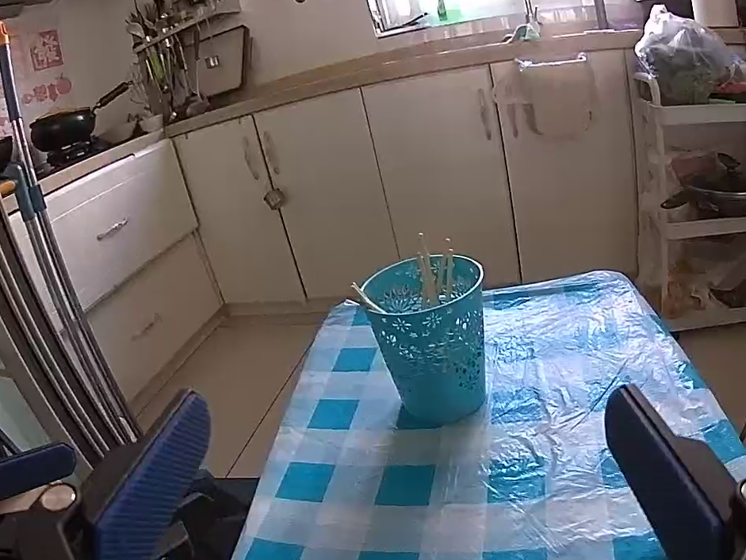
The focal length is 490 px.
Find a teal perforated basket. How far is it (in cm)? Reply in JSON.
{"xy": [434, 342], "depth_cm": 47.7}
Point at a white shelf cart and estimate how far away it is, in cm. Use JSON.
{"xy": [715, 228], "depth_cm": 100.4}
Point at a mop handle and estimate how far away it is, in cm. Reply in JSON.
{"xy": [36, 219], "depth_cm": 56.4}
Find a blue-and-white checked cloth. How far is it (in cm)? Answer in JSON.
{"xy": [472, 489], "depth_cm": 43.2}
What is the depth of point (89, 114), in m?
1.386
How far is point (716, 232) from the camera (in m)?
1.007
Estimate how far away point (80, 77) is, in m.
1.658
